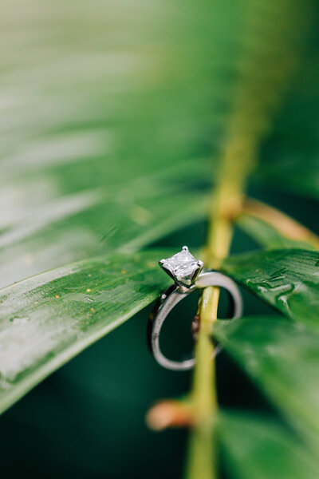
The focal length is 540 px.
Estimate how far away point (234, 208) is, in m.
0.156
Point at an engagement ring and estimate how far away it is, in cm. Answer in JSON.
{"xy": [180, 290], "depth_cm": 10.6}
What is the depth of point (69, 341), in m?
0.090
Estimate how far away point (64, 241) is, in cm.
12.6
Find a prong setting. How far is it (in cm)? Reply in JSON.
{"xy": [183, 267], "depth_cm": 10.3}
